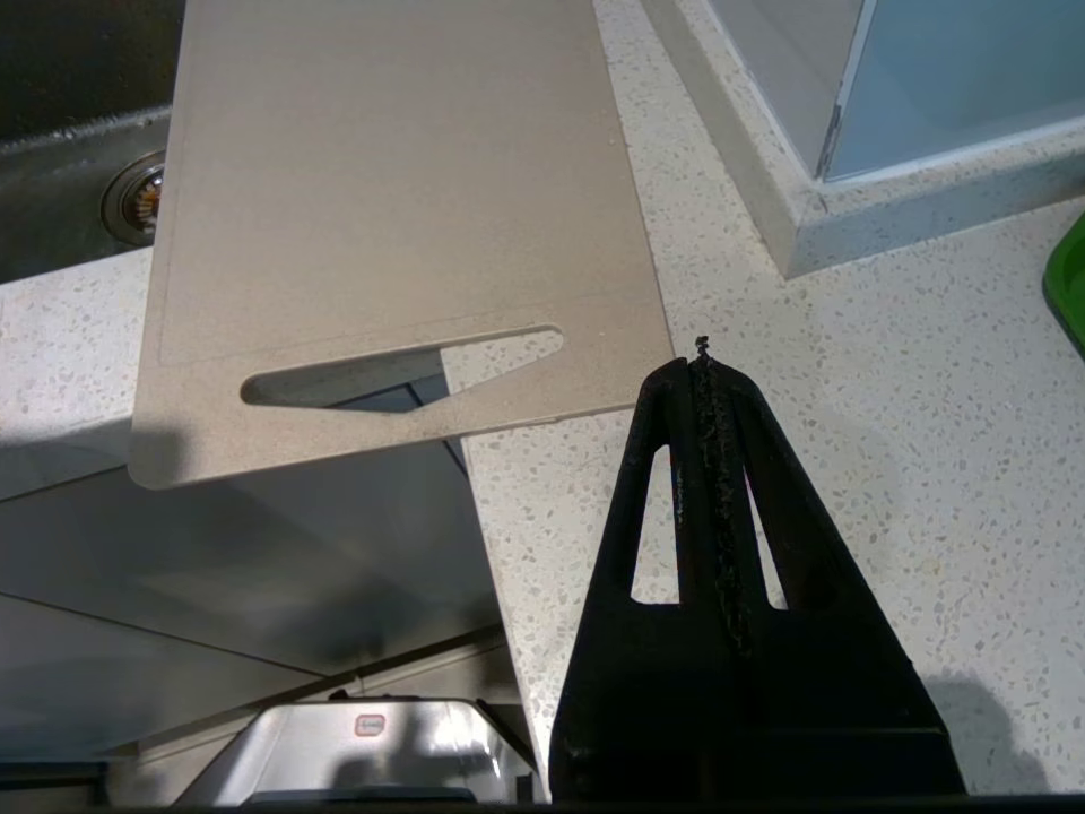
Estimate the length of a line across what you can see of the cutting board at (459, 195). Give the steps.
Physical size ≈ 24.6 cm
Endpoints: (155, 248), (628, 166)
Size in the image = √((628 − 155)² + (248 − 166)²) = 480 px
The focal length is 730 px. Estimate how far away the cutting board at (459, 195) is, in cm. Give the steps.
Depth = focal length × physical size / size in the image = 730 × 24.6 / 480 = 37.4 cm
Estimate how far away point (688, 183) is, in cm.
37.3
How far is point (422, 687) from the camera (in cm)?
111.4
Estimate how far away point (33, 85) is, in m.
0.660
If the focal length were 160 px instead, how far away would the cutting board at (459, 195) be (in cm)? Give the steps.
Depth = focal length × physical size / size in the image = 160 × 24.6 / 480 = 8.2 cm
